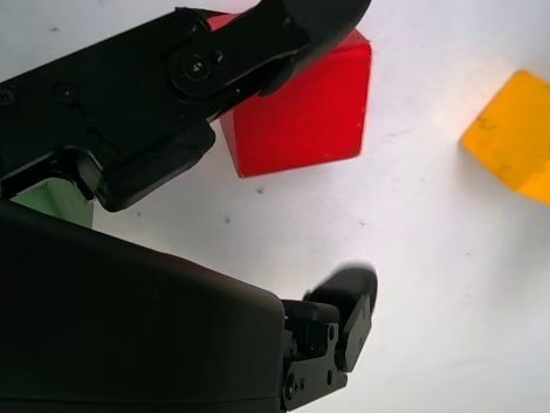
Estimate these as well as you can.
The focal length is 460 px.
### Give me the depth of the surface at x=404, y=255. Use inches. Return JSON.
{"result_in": 12.4}

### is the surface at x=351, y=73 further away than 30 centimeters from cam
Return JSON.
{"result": false}

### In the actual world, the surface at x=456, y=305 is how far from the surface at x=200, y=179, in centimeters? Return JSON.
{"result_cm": 25.5}

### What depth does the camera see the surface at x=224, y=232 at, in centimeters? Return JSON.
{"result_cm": 25.6}

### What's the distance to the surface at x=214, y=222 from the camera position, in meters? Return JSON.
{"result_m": 0.250}

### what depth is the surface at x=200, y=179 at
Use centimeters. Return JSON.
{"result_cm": 22.8}

